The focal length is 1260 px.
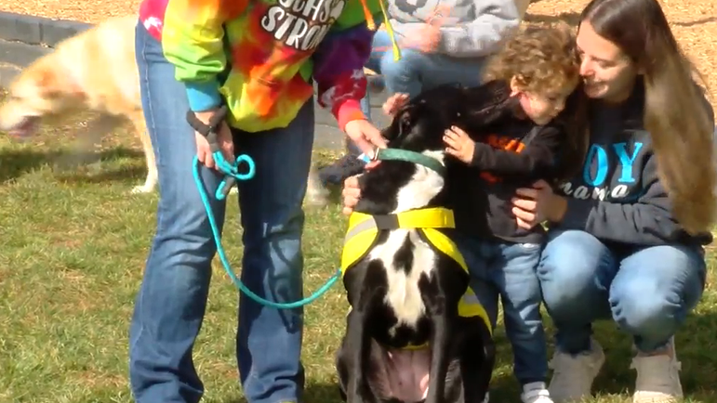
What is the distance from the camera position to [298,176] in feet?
12.4

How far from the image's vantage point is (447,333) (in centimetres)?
377

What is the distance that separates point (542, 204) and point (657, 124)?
445 millimetres

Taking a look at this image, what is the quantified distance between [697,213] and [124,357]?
2169 mm

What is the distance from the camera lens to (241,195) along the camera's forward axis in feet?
12.6

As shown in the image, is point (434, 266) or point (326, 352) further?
point (326, 352)

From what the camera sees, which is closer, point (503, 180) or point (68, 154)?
point (503, 180)

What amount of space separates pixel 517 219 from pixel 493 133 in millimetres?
308

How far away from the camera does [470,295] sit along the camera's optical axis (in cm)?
399

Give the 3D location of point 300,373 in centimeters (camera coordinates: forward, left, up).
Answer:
(404, 19, -55)

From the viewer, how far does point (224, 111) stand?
348 centimetres

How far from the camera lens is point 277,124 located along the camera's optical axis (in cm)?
364

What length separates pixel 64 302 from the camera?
17.6 ft

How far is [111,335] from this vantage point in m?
4.95

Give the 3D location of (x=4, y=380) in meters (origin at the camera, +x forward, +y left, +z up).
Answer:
(4.48, 1.26, -0.63)

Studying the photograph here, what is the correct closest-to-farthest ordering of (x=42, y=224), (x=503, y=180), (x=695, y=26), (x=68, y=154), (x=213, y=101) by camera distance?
1. (x=213, y=101)
2. (x=503, y=180)
3. (x=42, y=224)
4. (x=68, y=154)
5. (x=695, y=26)

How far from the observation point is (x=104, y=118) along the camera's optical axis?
7712 millimetres

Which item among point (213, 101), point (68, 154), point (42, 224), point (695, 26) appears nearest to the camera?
point (213, 101)

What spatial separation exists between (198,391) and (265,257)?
18.9 inches

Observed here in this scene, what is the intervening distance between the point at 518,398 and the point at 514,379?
0.66 feet

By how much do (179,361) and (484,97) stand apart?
126 centimetres

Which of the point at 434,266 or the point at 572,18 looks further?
the point at 572,18

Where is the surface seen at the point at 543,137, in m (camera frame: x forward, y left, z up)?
(4.01, -0.59, 0.20)
